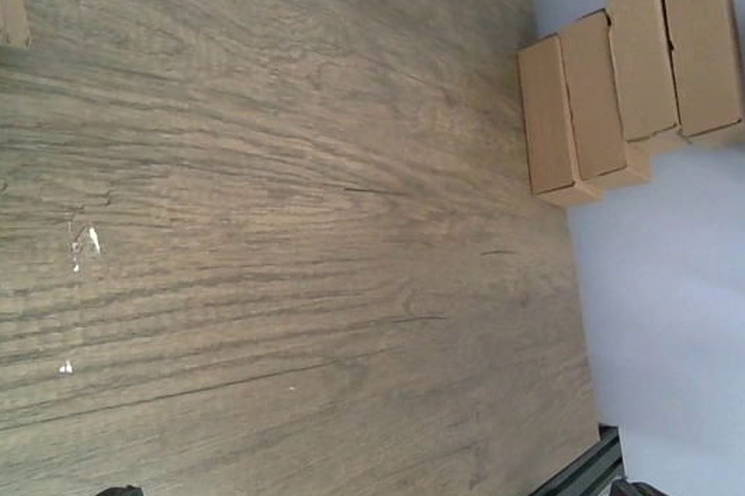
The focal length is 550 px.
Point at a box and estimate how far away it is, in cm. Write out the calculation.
Location: (610, 162)
Endpoints: (572, 24), (620, 186)
Size in pixels = √((620 − 572)² + (186 − 24)²) = 169 px
Real size ≈ 19.3 cm
Depth = focal length × real size ÷ size in pixels = 550 × 19.3 ÷ 169 = 62.8 cm
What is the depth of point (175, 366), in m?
0.29
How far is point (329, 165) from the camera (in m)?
0.40
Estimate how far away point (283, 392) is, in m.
0.34
